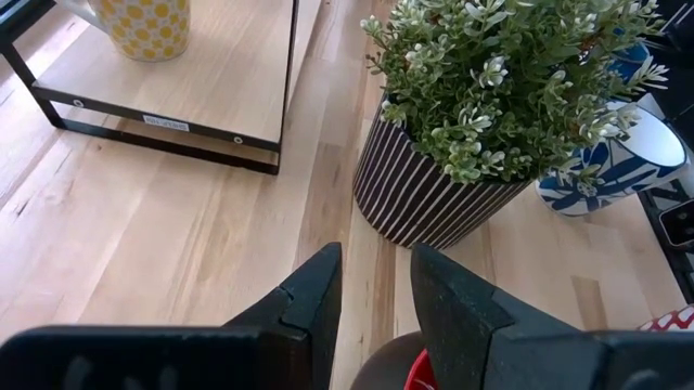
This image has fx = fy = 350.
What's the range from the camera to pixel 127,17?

Roughly 27.8 cm.

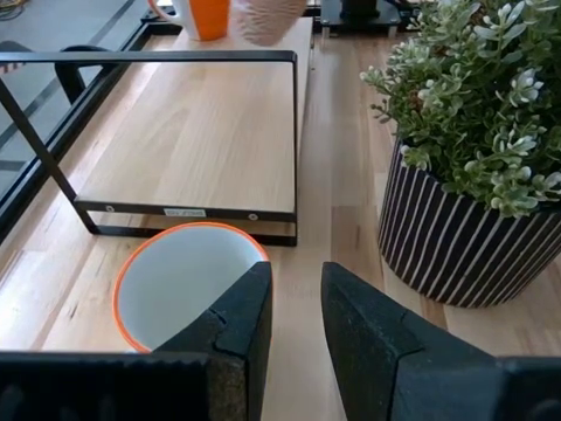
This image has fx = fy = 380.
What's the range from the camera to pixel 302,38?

Roughly 54.3 cm.

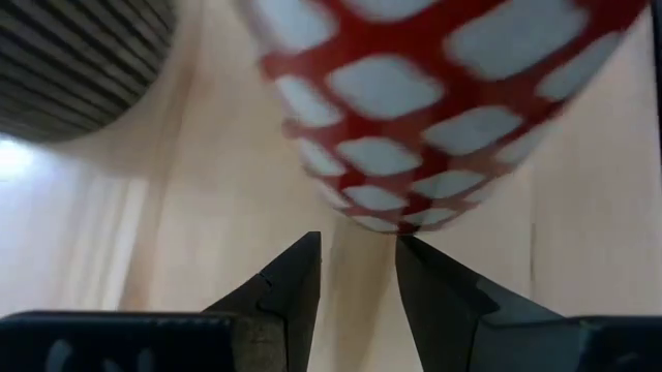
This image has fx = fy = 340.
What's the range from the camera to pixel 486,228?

Roughly 14.5 cm.

